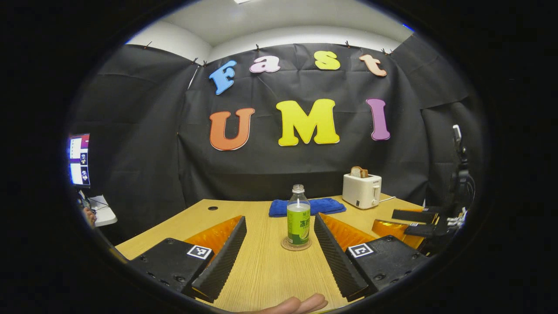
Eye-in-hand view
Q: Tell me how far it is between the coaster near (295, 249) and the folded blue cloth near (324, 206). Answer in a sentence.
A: The distance is about 31.9 cm.
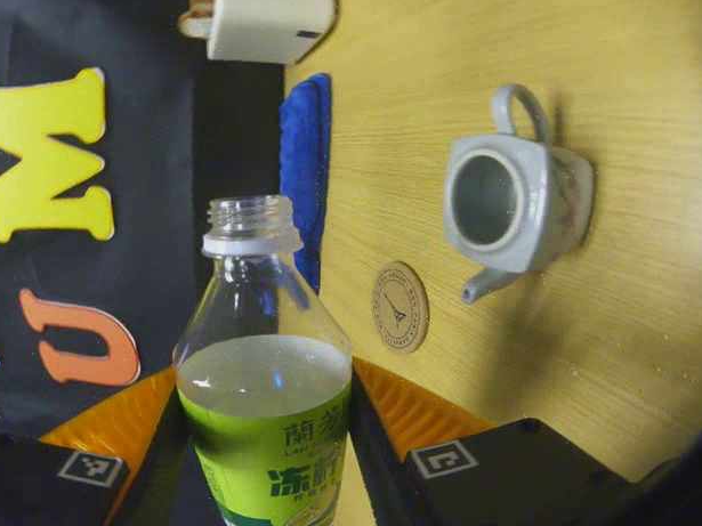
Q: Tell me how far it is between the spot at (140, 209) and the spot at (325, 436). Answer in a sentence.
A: The distance is about 57.6 cm.
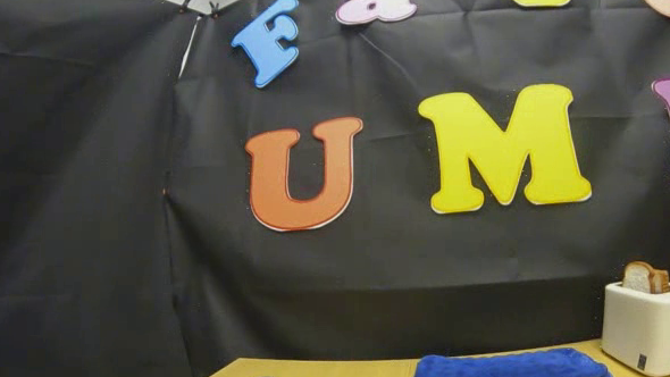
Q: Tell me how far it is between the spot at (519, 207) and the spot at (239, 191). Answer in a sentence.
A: The distance is about 65.6 cm.
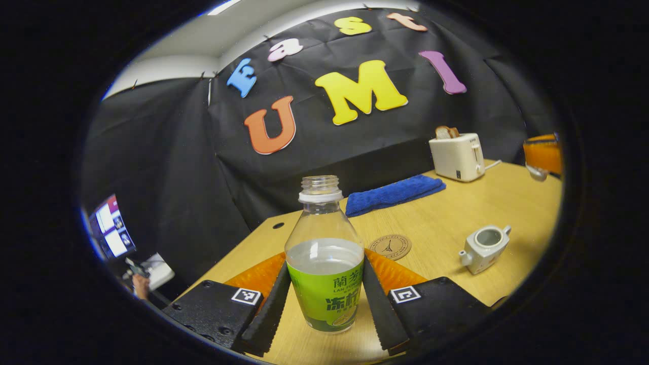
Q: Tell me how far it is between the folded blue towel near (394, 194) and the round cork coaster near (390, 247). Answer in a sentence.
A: The distance is about 23.7 cm.
